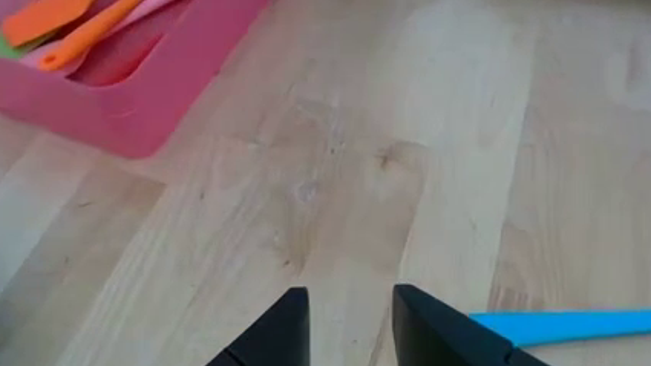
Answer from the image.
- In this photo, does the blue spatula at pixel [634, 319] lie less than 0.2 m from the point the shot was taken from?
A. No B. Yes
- A. No
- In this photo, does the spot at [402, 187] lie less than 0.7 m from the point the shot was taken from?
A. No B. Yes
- B. Yes
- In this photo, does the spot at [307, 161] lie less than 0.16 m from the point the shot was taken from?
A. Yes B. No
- B. No
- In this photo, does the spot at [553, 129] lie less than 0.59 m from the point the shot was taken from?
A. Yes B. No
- A. Yes
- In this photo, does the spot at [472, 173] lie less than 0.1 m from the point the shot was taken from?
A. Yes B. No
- B. No
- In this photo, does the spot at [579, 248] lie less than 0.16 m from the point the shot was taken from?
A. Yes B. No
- B. No
